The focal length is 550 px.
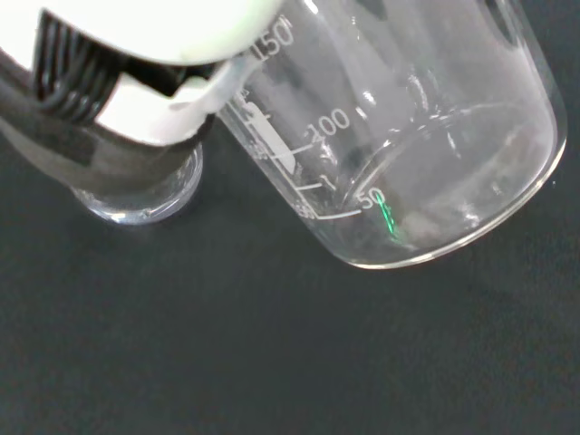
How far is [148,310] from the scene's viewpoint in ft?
0.864

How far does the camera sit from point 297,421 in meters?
0.246

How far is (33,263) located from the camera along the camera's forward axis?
26.8cm

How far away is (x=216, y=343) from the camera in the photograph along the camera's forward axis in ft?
0.850

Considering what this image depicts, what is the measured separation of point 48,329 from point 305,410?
12.4 cm

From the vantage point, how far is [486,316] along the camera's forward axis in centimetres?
26.9

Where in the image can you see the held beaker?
(408, 146)

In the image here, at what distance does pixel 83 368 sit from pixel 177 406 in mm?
46

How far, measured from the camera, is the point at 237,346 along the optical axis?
259 mm

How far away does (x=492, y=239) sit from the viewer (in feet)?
0.934

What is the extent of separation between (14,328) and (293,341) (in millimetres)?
128

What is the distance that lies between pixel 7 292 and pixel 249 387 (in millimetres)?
122

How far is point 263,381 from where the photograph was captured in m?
0.253

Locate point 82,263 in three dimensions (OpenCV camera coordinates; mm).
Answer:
(-102, 22, 270)

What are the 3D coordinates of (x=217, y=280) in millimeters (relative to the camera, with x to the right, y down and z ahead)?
(-36, 30, 270)
